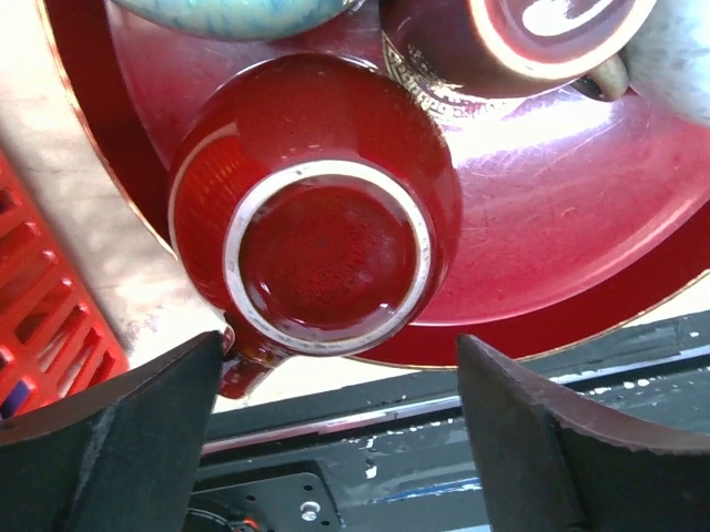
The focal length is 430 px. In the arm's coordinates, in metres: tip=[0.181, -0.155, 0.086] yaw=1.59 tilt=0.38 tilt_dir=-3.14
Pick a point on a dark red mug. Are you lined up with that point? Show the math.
Dark red mug: at (316, 212)
Spot straight below the gripper: (342, 252)
Error right in the picture ≈ -0.003 m
Error up in the picture ≈ 0.055 m
Picture right, in the arm's axes = (cos(yaw), sin(yaw)) = (cos(1.59), sin(1.59)) = (-0.019, 1.000)
Picture up, in the arm's axes = (-sin(yaw), cos(yaw)) = (-1.000, -0.019)
Move = error right × picture right + error up × picture up = -0.003 × (-0.019, 1.000) + 0.055 × (-1.000, -0.019) = (-0.055, -0.004) m
Target = tip + move = (0.181, -0.155) + (-0.055, -0.004) = (0.126, -0.159) m
Distance to move = √((-0.055)² + (-0.004)²) = 0.055 m
Lined up (within 0.02 m)? 0.055 ≥ 0.02, so no
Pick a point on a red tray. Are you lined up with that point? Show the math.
Red tray: at (577, 255)
Spot straight below the gripper: (342, 252)
Error right in the picture ≈ 0.117 m
Error up in the picture ≈ -0.001 m
Picture right, in the arm's axes = (cos(yaw), sin(yaw)) = (cos(1.59), sin(1.59)) = (-0.019, 1.000)
Picture up, in the arm's axes = (-sin(yaw), cos(yaw)) = (-1.000, -0.019)
Move = error right × picture right + error up × picture up = 0.117 × (-0.019, 1.000) + (-0.001) × (-1.000, -0.019) = (-0.001, 0.117) m
Target = tip + move = (0.181, -0.155) + (-0.001, 0.117) = (0.180, -0.038) m
Distance to move = √((-0.001)² + 0.117²) = 0.117 m
Lined up (within 0.02 m)? 0.117 ≥ 0.02, so no
